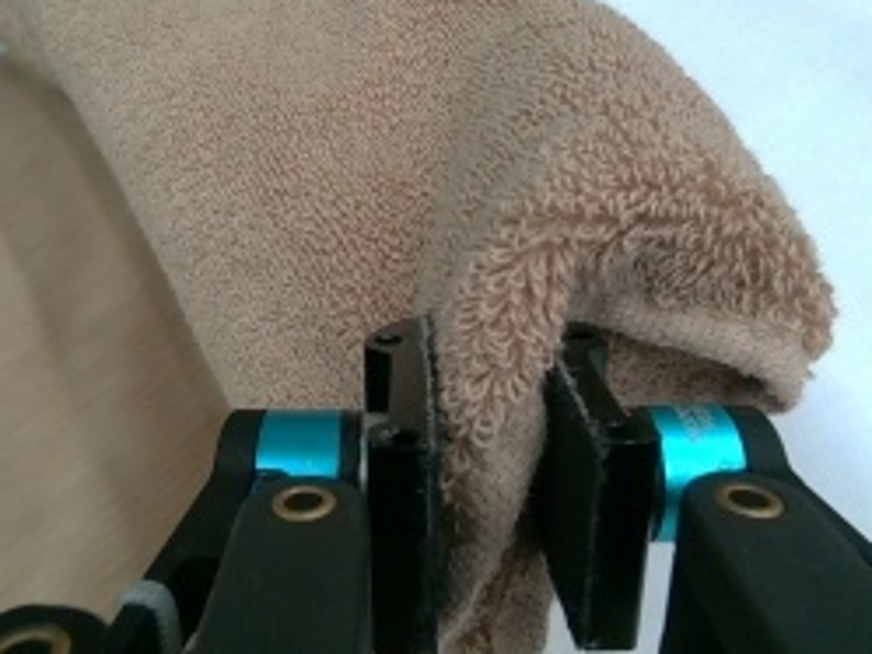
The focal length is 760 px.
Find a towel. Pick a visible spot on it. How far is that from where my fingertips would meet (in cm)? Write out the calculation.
Where the fingertips would meet: at (458, 396), depth ≈ 11.2 cm
Towel: at (400, 134), depth ≈ 16.7 cm
Forward = object depth − fingertip depth = 16.7 − 11.2 = 5.5 cm
Right of the fingertips ≈ -0.8 cm
Down from the fingertips ≈ -5.4 cm
Total distance = √(forward² + right² + down²) = √(5.5² + (-0.8)² + (-5.4)²) = 7.7 cm
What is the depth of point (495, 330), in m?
0.095
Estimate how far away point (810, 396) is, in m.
0.194
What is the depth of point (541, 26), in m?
0.154
